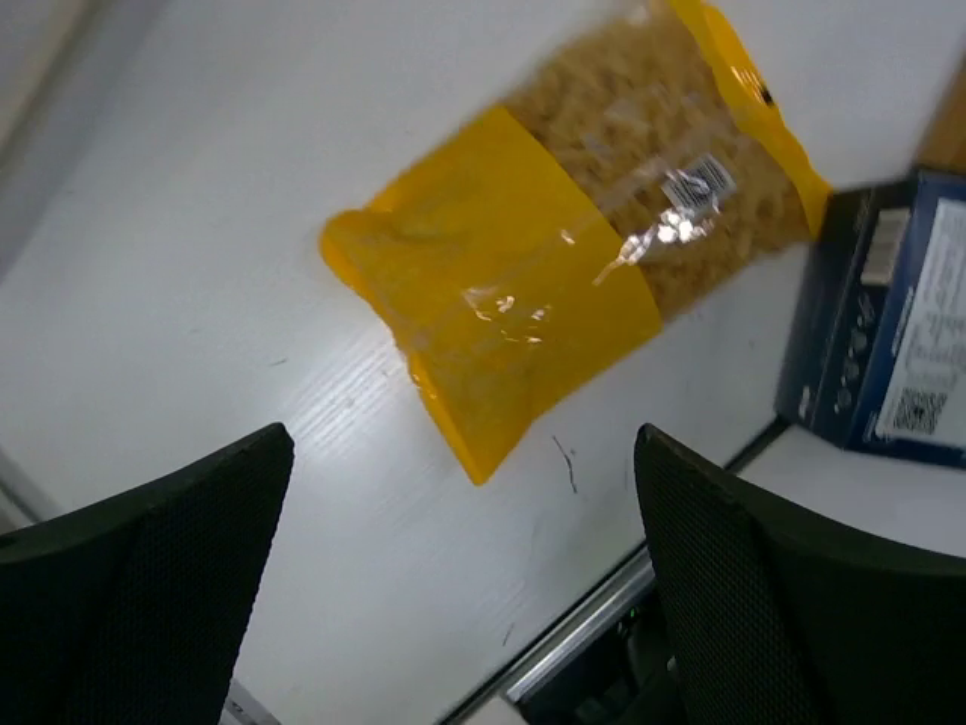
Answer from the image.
Q: How far is it, along the gripper's heading, from the fingertips to the bag at pixel <598, 200>? Round it.
A: ~0.19 m
Q: The bag at pixel <598, 200> sits on which side of the fingers, left or right?
A: right
